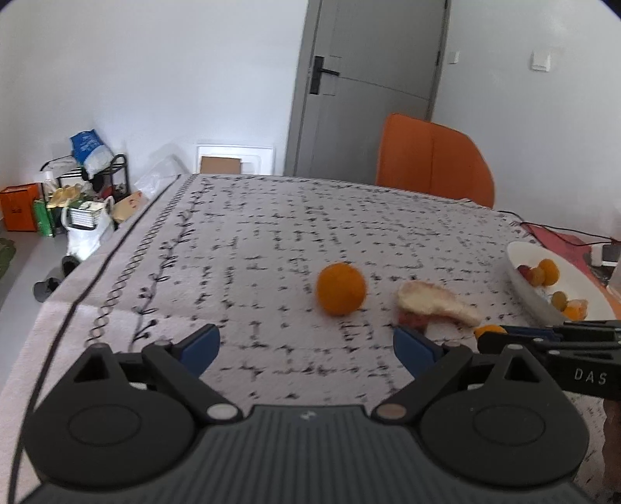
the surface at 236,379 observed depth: 16.2 centimeters
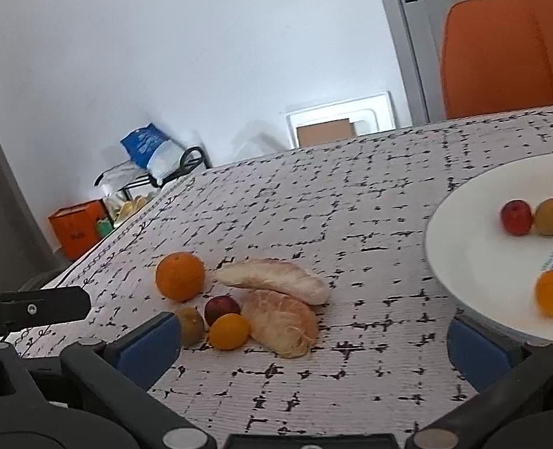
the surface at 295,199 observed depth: 45.5 centimeters
